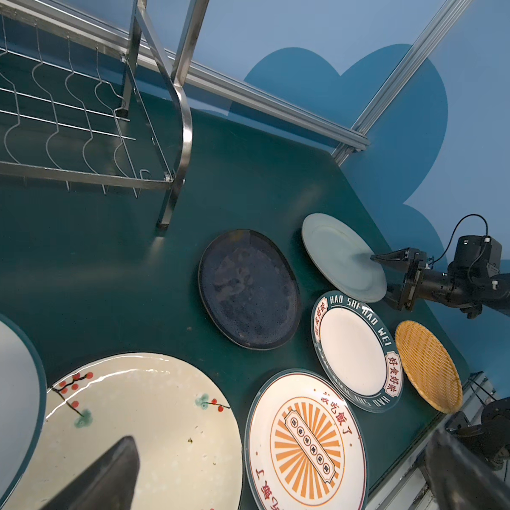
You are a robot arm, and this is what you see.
So in this frame, is the black plate near column 246, row 280 off to the left or the right of the gripper?
=> Left.
Keeping the black plate near column 246, row 280 where it is, which way must the cream floral plate near column 144, row 395 be moved to reach it, right or left?
=> Right.
Toward the cream floral plate near column 144, row 395: does the black plate near column 246, row 280 go closer to the camera or farther from the camera?
=> Closer.
What vertical direction in the picture is the black plate near column 246, row 280 from the cream floral plate near column 144, row 395, up or down?
=> Up.
